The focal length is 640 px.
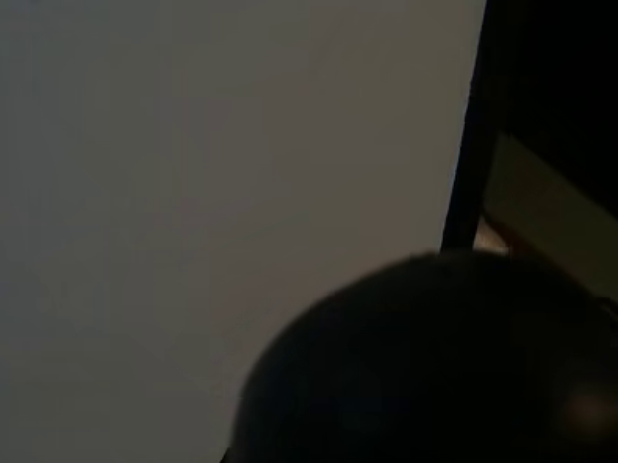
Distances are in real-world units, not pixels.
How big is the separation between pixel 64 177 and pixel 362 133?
22.5 centimetres

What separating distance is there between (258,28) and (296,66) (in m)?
0.039

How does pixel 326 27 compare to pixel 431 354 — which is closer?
pixel 431 354

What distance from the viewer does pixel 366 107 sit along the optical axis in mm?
497

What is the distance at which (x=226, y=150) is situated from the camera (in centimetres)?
47.5

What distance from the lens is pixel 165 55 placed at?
1.392 ft

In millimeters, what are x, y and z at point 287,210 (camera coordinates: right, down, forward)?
(-18, -17, 520)

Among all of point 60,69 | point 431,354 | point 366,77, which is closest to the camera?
point 431,354

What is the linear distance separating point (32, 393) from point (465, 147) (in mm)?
420

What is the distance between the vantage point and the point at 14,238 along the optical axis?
0.450 meters

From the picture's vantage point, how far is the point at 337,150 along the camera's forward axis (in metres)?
0.508

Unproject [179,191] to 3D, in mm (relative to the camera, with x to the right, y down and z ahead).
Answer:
(-98, -30, 478)

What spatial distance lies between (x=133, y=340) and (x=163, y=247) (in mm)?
93

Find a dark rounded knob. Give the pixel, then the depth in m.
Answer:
(451, 445), 0.069 m

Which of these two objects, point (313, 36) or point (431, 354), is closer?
point (431, 354)

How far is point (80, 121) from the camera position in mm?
426

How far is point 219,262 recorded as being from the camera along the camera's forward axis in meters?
0.523

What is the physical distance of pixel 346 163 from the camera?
20.35 inches
